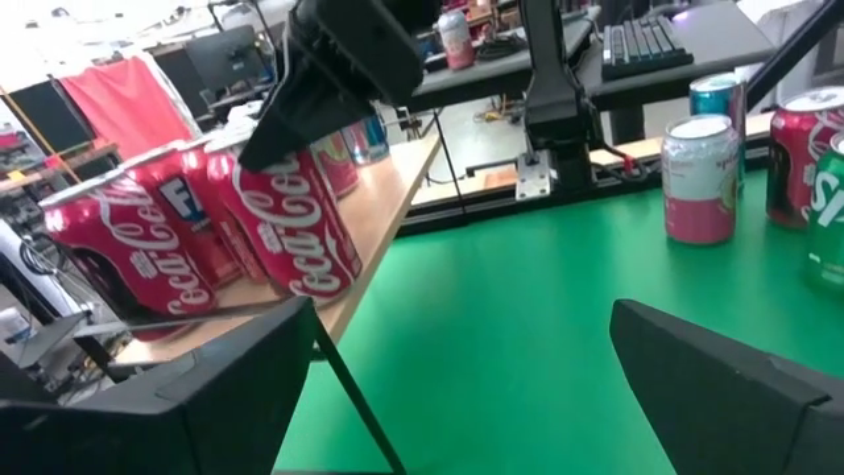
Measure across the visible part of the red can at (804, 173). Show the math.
Actual size ≈ 12.8 cm
Opposite edges: (801, 228), (809, 91)
Size in the image = √((809 - 801)² + (228 - 91)²) = 137 px
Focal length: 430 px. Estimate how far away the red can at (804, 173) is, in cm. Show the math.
Depth = focal length × actual size / size in the image = 430 × 12.8 / 137 = 40.2 cm
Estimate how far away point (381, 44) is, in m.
0.192
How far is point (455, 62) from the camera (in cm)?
101.6
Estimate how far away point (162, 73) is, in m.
4.574
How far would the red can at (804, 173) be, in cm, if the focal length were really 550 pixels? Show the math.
Depth = focal length × actual size / size in the image = 550 × 12.8 / 137 = 51.4 cm
